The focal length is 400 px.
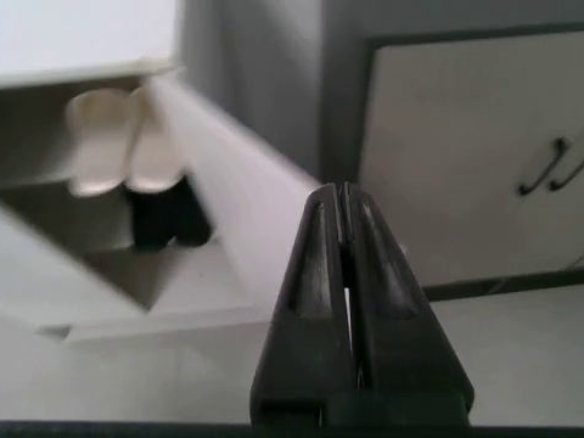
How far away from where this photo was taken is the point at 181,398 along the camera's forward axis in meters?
1.045

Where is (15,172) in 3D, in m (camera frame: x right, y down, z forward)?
(-0.427, -0.073, 0.630)

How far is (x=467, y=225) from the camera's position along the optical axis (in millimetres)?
668

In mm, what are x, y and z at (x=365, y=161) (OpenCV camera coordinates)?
(89, -70, 479)

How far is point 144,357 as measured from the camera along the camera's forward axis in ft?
3.601

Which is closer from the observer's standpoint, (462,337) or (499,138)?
(499,138)

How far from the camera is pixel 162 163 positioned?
23.73 inches

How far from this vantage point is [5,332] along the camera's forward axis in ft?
3.814

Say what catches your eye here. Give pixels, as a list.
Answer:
- open door [253, 183]

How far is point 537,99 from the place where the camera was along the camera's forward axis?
42.1cm

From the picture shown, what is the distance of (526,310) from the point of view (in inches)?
42.97

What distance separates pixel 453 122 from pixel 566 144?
7.14 inches

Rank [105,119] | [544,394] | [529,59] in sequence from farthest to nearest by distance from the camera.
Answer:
[544,394] > [105,119] > [529,59]

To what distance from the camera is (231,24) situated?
0.649 meters

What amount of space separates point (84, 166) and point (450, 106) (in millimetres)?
517

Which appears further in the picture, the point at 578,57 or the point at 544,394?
the point at 544,394

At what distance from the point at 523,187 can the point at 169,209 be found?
647mm

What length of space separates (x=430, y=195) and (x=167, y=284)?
717 mm
